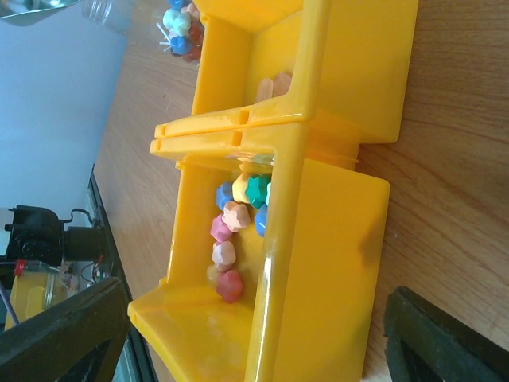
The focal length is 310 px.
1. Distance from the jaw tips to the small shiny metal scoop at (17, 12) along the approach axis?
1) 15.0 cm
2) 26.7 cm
2
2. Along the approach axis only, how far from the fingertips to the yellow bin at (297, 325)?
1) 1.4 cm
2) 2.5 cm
1
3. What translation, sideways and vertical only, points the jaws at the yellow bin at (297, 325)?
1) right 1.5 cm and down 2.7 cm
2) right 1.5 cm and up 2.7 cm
1
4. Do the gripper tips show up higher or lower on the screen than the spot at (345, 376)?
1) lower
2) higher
2
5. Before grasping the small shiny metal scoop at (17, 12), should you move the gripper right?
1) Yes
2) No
2
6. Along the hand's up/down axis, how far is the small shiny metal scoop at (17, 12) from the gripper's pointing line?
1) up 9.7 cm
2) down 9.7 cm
1
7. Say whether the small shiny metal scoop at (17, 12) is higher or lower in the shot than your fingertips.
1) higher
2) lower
1
